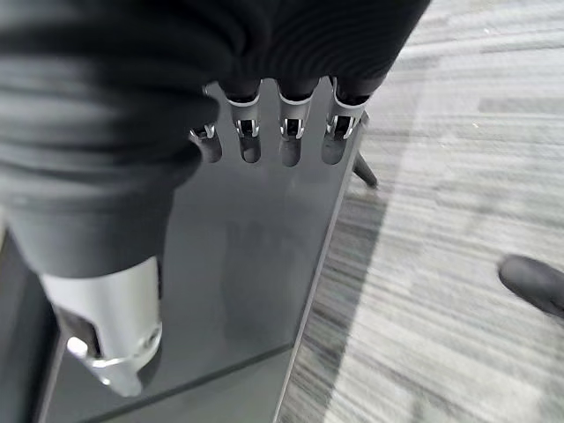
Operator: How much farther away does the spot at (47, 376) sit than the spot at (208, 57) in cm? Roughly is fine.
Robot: About 12 centimeters
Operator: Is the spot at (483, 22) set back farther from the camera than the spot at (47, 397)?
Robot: Yes
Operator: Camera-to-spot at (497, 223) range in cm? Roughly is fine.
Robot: About 49 centimeters
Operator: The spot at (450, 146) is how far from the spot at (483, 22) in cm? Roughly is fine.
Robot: About 27 centimeters
